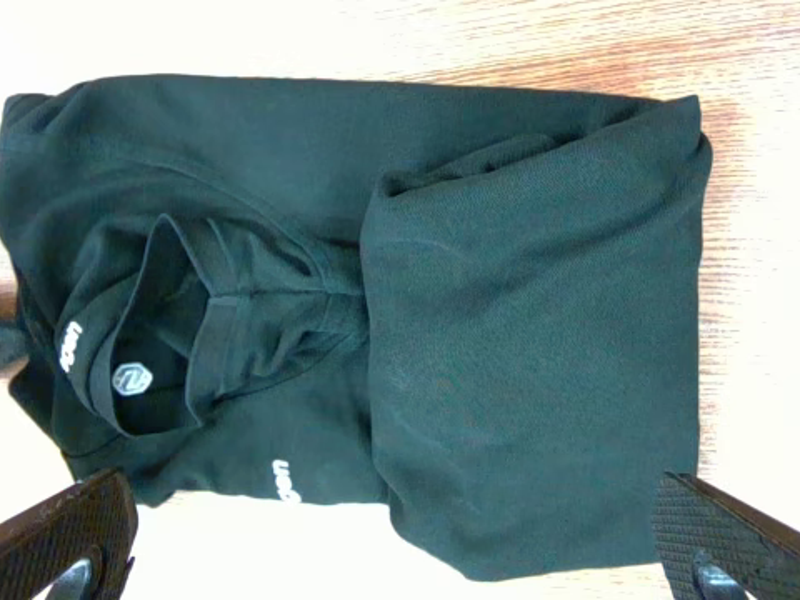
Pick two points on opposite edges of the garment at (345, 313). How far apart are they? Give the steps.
Physical size: about 20.4 cm
Edges: (337, 501), (355, 84)
Size in pixels = sqrt((355 - 337)^2 + (501 - 84)^2) = 417 px
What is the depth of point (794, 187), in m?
0.209
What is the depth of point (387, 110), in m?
0.238
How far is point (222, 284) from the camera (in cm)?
24.1
